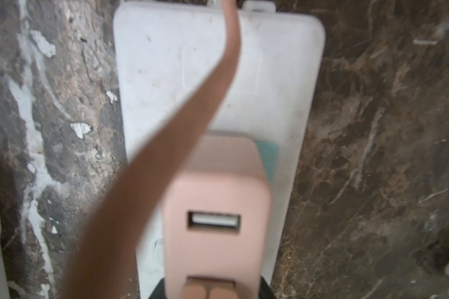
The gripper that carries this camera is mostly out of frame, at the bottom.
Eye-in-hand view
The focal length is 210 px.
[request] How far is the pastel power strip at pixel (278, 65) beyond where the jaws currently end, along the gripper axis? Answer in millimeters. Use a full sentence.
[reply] The approach depth from the fingertips to the pastel power strip at pixel (278, 65) is about 24 millimeters.
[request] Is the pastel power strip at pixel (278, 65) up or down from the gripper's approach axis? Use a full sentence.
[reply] For pointing at the pastel power strip at pixel (278, 65), the required vertical shift in the gripper frame is up.
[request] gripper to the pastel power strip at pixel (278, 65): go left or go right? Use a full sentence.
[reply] To reach the pastel power strip at pixel (278, 65), the hand has to go right.
